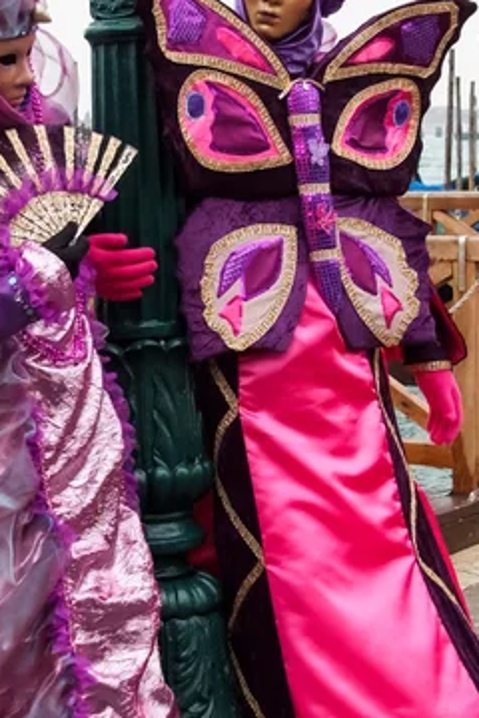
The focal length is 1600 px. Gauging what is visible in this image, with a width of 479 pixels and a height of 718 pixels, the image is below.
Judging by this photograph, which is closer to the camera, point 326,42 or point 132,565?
point 132,565

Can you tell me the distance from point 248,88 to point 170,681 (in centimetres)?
95

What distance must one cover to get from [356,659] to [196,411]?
0.46m

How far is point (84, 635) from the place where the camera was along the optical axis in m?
2.30

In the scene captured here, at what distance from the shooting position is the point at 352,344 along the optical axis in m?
2.60

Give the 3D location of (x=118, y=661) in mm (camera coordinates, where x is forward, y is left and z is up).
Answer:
(2323, 175, -438)

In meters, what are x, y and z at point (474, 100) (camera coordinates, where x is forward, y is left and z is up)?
(29.83, -4.34, 4.79)

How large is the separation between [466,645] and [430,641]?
0.11 m

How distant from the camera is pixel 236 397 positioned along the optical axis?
102 inches

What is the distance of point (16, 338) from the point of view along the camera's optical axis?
91.3 inches

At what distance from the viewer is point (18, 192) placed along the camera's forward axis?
2289mm

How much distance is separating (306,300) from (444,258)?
3568 mm

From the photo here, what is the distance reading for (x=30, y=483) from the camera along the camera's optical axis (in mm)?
2282

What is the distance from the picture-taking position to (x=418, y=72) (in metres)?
2.72

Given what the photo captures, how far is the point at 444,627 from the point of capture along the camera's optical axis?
8.41 ft

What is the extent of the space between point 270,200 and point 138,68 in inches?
12.0

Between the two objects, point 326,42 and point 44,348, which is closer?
point 44,348

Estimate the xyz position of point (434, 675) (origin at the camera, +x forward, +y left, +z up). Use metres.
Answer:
(2.50, -0.30, -0.49)

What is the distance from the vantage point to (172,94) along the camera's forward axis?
8.17 ft

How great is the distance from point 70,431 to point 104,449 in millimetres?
66
